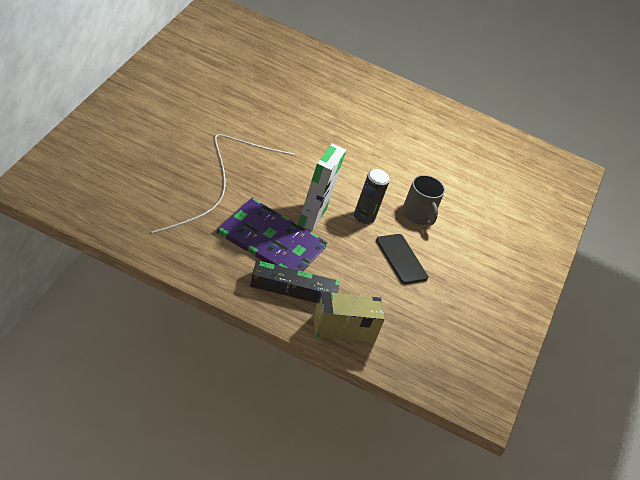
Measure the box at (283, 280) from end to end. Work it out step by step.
Actual span: about 16.5 cm
Edge pixels: (252, 273), (327, 291)
Apparent span = sqrt((327 - 252)^2 + (291 - 273)^2) = 77 px
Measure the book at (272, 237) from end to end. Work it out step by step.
Actual span: about 21.3 cm
Edge pixels: (233, 214), (312, 261)
Apparent span = sqrt((312 - 233)^2 + (261 - 214)^2) = 92 px
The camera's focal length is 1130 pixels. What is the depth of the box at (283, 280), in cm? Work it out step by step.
Distance = focal length * actual span / apparent span = 1130 * 16.5 / 77 = 242.1 cm
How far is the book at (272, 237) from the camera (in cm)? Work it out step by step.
Distance = focal length * actual span / apparent span = 1130 * 21.3 / 92 = 261.6 cm
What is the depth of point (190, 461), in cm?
281.7
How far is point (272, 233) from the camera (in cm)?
254.9
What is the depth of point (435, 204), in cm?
265.8
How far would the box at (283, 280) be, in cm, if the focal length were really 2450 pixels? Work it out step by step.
Distance = focal length * actual span / apparent span = 2450 * 16.5 / 77 = 525.0 cm
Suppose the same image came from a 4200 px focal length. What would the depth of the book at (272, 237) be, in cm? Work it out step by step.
Distance = focal length * actual span / apparent span = 4200 * 21.3 / 92 = 972.4 cm
